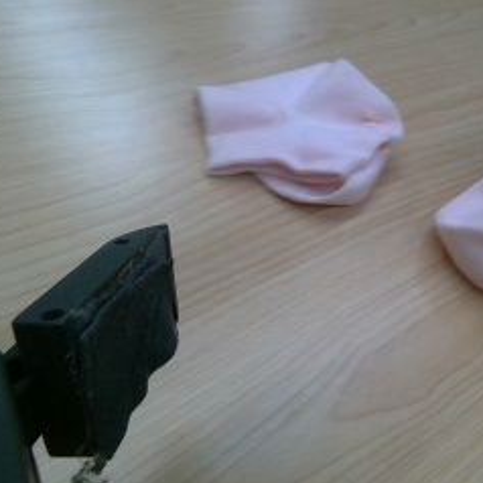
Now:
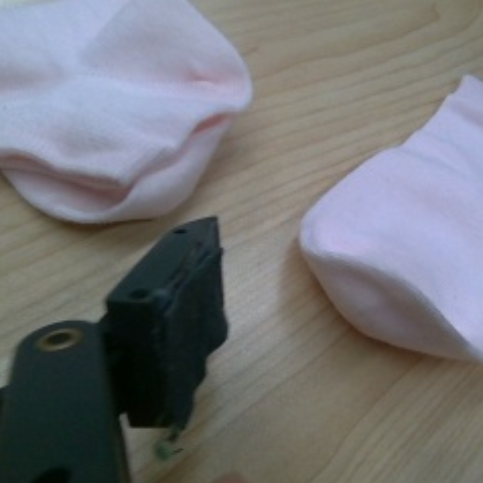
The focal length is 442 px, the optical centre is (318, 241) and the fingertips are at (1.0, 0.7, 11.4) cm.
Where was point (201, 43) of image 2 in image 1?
[368, 98]
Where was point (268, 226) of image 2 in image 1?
[417, 215]
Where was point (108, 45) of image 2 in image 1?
[312, 101]
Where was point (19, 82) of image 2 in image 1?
[263, 123]
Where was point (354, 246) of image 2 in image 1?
[478, 219]
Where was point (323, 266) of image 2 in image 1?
[455, 236]
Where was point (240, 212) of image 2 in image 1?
[399, 205]
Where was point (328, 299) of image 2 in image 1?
[455, 266]
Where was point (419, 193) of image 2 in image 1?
out of view
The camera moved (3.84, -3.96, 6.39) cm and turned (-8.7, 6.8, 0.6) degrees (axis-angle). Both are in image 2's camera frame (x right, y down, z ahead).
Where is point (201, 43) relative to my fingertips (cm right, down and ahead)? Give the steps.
In image 1: (368, 98)
Lens distortion: small
Corrected for the turn = (368, 98) rotated by (8.7, -6.8, -0.6) degrees = (315, 20)
Shift in x = 315 - 201 = 114 px
Pixels from centre = 315 - 318 = -3 px
Depth = (focal length * move right - pixels from centre * move ahead) / shift = (442 * 3.84 - (-3) * 6.39) / 114 = (1697.28 - (-19.17)) / 114 = 1716.45 / 114 = 15.1 cm
Right of the camera = (x - centre x) * depth / focal length = (201 - 318) * 15.1 / 442 = -4.0 cm
Down from the camera = (y - centre y) * depth / focal length = (43 - 241) * 15.1 / 442 = -6.8 cm
From the fingertips = (right, down, depth) - fingertips = (-4.0, -6.8, 15.1) - (1.0, 0.7, 11.4) = (-5.0, -7.5, 3.7) cm
Between the fingers? no
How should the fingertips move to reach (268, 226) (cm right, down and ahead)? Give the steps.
In image 1: (417, 215)
Lens distortion: small
Corrected for the turn = (417, 215) rotated by (8.7, -6.8, -0.6) degrees = (364, 147)
Shift in x = 364 - 268 = 96 px
Pixels from centre = 364 - 318 = 46 px
Depth = (focal length * move right - pixels from centre * move ahead) / shift = (442 * 3.84 - 46 * 6.39) / 96 = (1697.28 - 293.94) / 96 = 1403.34 / 96 = 14.6 cm
Right of the camera = (x - centre x) * depth / focal length = (268 - 318) * 14.6 / 442 = -1.7 cm
Down from the camera = (y - centre y) * depth / focal length = (226 - 241) * 14.6 / 442 = -0.5 cm
From the fingertips = (right, down, depth) - fingertips = (-1.7, -0.5, 14.6) - (1.0, 0.7, 11.4) = (-2.7, -1.2, 3.2) cm
Between the fingers? no
